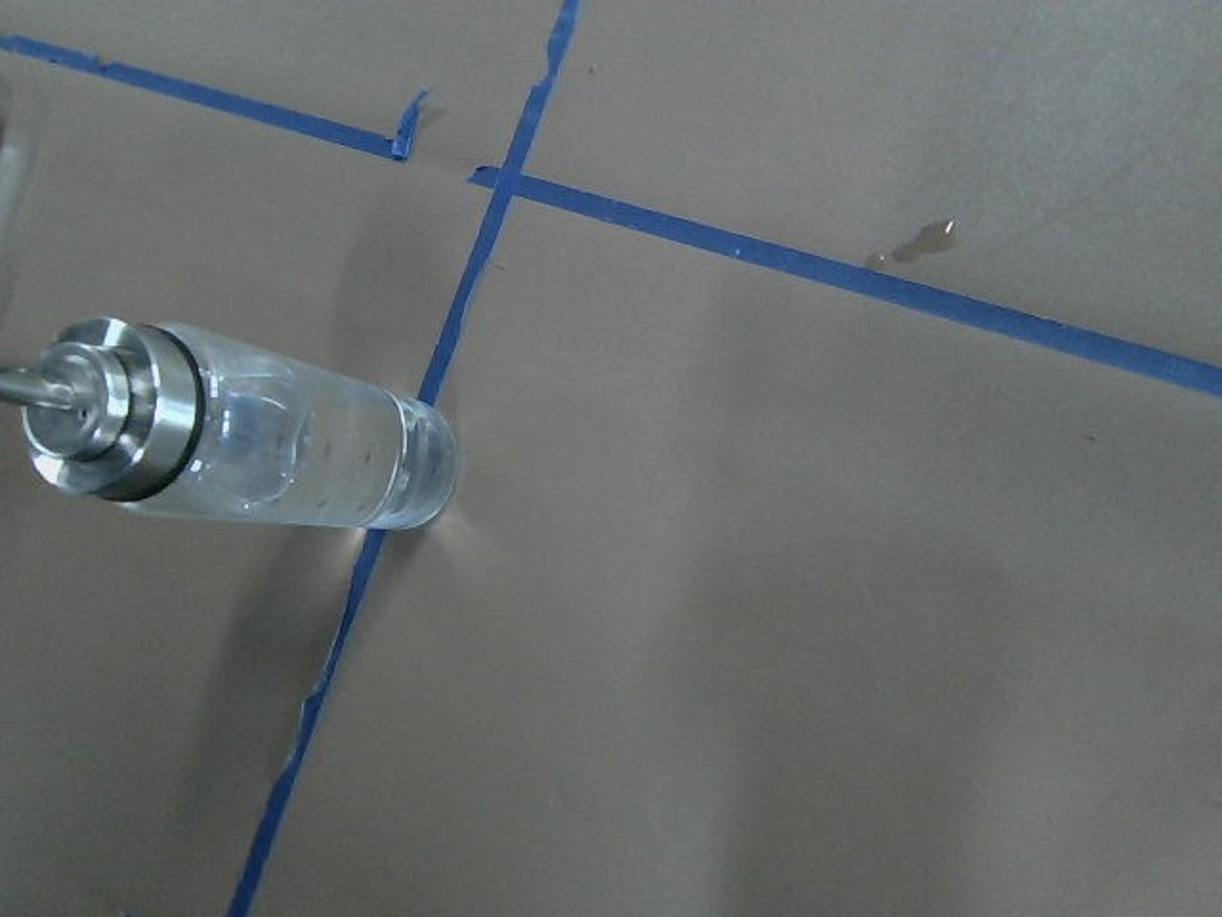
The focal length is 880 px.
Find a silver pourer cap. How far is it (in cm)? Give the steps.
Pixel: (111, 400)
Edges: (71, 326), (154, 492)
Apparent span = √((154 − 71)² + (492 − 326)²) = 186 px
Physical span ≈ 5.2 cm
Depth = focal length × physical span ÷ apparent span = 880 × 5.2 ÷ 186 = 24.6 cm
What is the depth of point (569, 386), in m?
0.383
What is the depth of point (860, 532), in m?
0.342
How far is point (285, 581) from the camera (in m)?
0.417
